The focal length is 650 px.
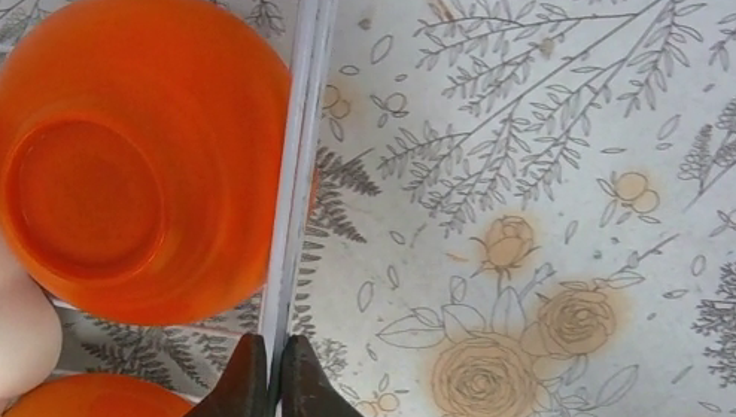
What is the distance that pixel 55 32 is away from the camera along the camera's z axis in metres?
0.171

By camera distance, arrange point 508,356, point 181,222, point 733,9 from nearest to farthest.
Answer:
point 181,222, point 733,9, point 508,356

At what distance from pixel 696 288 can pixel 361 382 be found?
126 millimetres

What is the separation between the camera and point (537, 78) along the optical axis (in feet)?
0.757

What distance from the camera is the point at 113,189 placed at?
16.5 cm

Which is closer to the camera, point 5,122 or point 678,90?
point 5,122

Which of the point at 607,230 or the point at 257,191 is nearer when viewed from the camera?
the point at 257,191

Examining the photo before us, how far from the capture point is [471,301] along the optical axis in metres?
0.248

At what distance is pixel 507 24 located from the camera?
0.228m

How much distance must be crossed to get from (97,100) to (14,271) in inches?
3.53

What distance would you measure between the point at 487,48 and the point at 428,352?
0.113 metres

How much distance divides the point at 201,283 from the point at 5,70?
8.3cm

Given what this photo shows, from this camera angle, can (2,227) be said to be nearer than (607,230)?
Yes

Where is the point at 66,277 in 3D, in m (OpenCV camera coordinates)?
(-0.083, 0.019, 0.167)

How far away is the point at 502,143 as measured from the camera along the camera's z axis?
0.236 m

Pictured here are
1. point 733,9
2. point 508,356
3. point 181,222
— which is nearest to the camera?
point 181,222

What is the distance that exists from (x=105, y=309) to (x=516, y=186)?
14.6cm

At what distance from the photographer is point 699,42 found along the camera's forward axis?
227 millimetres

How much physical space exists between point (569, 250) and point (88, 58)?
173 mm

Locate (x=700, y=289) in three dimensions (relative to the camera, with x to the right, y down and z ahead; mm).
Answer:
(116, 29, 243)

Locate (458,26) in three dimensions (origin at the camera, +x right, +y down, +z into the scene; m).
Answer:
(0.029, -0.061, 0.229)

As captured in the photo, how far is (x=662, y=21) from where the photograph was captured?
8.90 inches

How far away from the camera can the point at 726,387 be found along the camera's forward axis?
249 mm
